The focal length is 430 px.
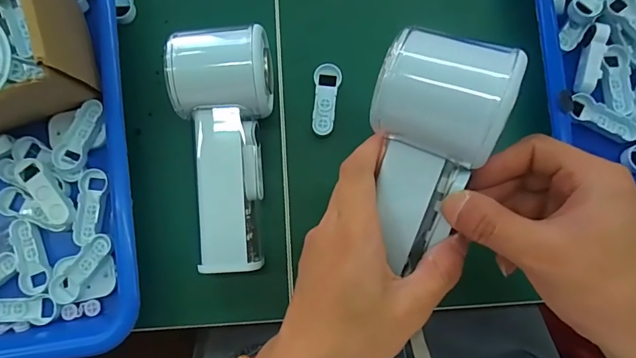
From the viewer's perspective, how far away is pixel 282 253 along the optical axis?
0.951 feet

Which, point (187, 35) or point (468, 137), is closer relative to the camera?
point (468, 137)

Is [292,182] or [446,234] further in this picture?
[292,182]

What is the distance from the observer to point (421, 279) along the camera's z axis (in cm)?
21.3

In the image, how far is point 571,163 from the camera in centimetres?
19.9

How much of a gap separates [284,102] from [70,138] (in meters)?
0.145

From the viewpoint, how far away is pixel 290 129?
0.303 m

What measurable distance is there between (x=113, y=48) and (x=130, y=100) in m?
0.038

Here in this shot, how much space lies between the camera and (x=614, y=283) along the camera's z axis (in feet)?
0.591

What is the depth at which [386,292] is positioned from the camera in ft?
0.685

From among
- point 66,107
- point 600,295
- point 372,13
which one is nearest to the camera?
point 600,295

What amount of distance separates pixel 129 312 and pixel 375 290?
15.3 cm

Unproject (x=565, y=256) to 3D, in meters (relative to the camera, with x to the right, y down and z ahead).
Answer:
(0.108, 0.034, 0.187)

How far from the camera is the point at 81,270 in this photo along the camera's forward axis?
0.275 meters

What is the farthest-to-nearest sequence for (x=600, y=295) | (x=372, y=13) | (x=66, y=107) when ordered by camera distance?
(x=372, y=13)
(x=66, y=107)
(x=600, y=295)

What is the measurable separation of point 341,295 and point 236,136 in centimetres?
11.7

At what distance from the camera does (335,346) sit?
209 mm

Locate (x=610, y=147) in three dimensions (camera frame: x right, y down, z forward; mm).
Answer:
(200, -22, 293)

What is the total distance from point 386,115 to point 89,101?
20.3cm

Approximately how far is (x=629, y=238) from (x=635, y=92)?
16.6cm

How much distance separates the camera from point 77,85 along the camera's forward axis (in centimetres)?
26.3

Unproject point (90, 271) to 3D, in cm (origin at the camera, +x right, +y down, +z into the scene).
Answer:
(-14.6, 5.9, 27.6)

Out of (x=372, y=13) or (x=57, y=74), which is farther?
(x=372, y=13)
